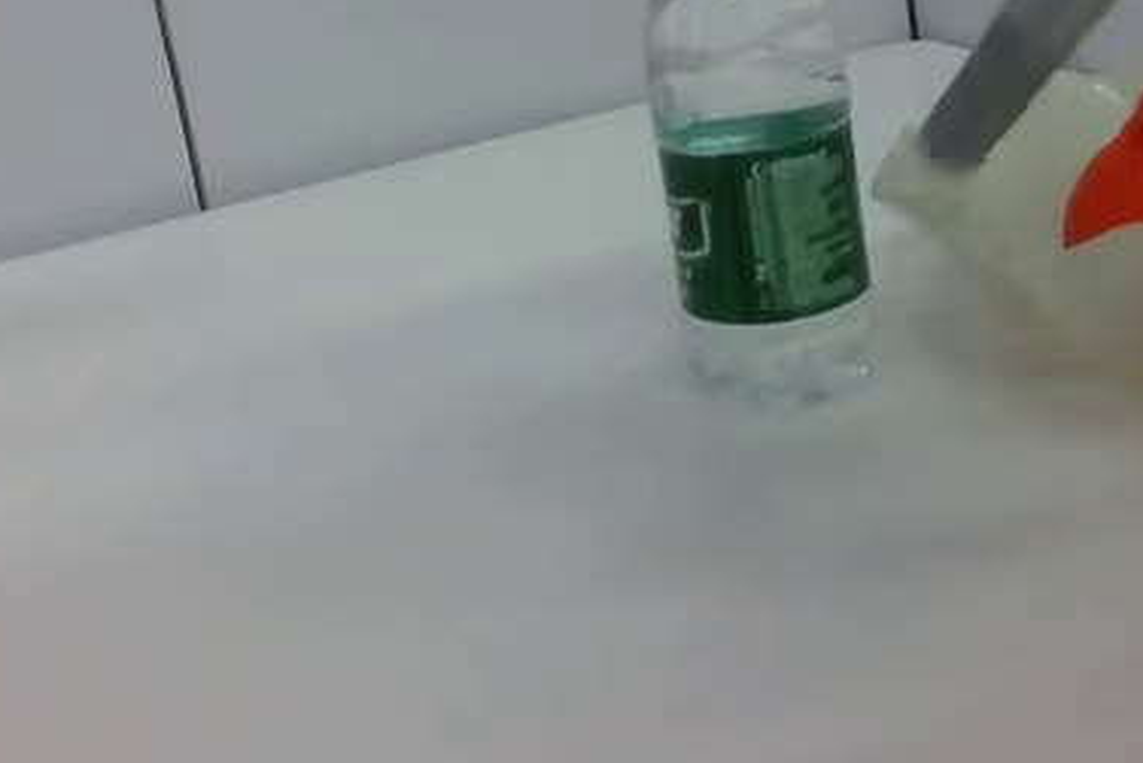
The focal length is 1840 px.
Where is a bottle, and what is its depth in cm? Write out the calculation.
Pixel: (749, 65)
Opposite edges: (653, 120), (850, 99)
Size in the image = √((850 - 653)² + (120 - 99)²) = 198 px
Actual size ≈ 5.9 cm
Depth = focal length × actual size / size in the image = 1840 × 5.9 / 198 = 54.8 cm
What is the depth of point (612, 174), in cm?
84.9
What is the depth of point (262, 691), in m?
0.443
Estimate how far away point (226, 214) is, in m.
0.884
